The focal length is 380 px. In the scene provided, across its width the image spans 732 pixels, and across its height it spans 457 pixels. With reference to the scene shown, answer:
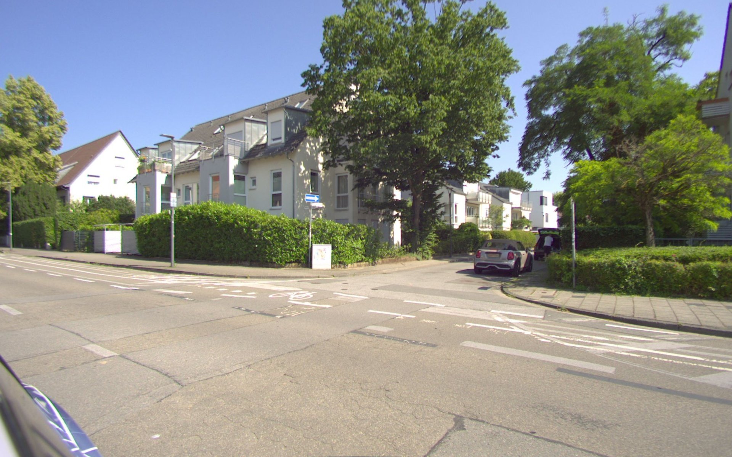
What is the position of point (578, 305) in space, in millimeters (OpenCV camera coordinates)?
(4767, 1675, 8319)

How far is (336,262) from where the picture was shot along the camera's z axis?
16413 mm

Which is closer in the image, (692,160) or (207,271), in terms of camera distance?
(692,160)

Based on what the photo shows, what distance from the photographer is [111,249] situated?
27317 millimetres

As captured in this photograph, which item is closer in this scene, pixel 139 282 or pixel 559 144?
pixel 139 282

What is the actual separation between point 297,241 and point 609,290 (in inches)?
438

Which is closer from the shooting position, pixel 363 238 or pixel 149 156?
pixel 363 238

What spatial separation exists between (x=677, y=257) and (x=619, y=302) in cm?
242

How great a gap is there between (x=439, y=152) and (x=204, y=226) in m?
11.7

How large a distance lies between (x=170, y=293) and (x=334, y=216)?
15.8 m

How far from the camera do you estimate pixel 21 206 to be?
40.1m

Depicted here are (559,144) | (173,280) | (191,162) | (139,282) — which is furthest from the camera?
(191,162)

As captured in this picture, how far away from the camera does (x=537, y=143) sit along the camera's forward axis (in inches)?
1058

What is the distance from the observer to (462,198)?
4405 centimetres

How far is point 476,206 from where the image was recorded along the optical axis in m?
47.9

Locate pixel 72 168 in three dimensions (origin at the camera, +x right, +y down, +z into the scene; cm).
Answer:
(-3989, -785, 5275)

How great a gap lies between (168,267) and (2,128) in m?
41.1

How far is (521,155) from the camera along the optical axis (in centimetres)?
2493

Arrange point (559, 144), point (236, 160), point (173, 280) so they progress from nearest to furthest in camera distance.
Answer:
point (173, 280), point (236, 160), point (559, 144)

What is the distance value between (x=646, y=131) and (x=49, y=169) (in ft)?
190

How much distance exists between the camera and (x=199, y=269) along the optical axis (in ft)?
54.9

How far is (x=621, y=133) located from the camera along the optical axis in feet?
70.8

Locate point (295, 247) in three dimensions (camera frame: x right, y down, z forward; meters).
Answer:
(-2.75, 0.83, 16.14)
